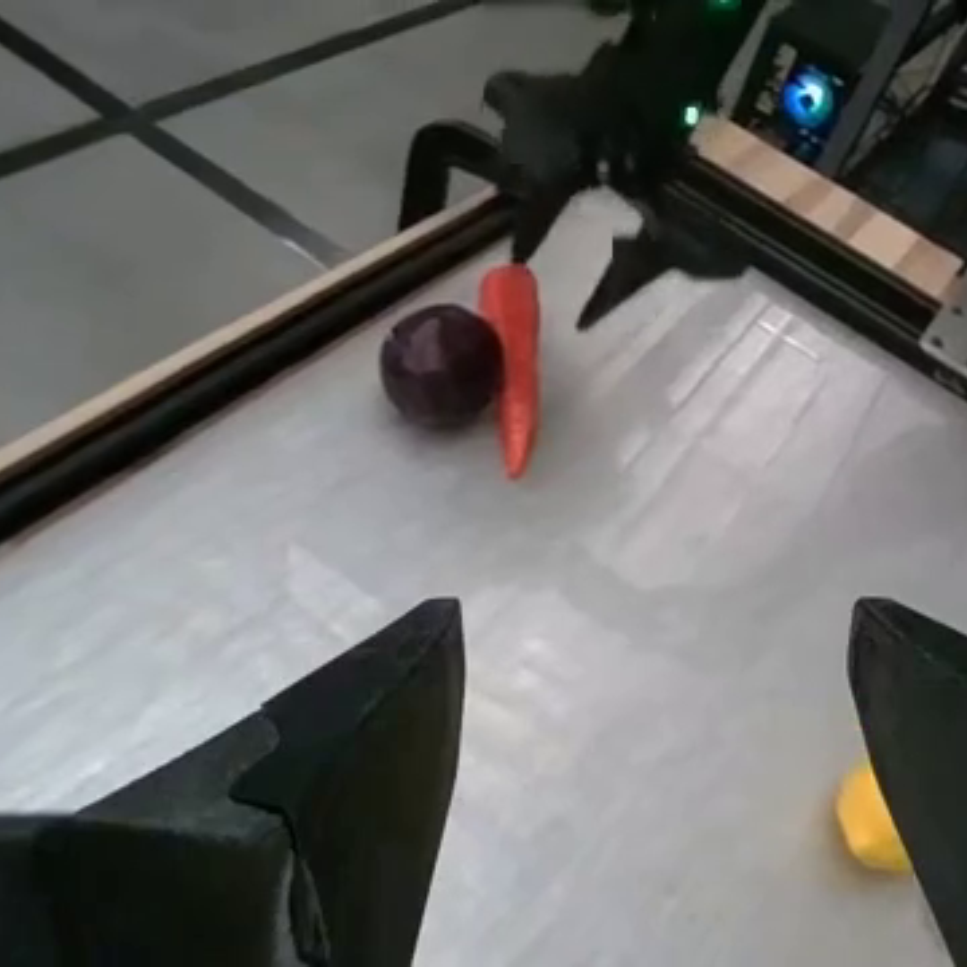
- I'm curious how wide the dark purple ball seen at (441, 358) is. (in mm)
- 63 mm
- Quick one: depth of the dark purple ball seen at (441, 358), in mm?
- 459 mm
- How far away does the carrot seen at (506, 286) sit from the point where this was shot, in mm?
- 533 mm
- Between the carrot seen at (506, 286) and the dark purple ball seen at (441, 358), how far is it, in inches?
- 3.8 in
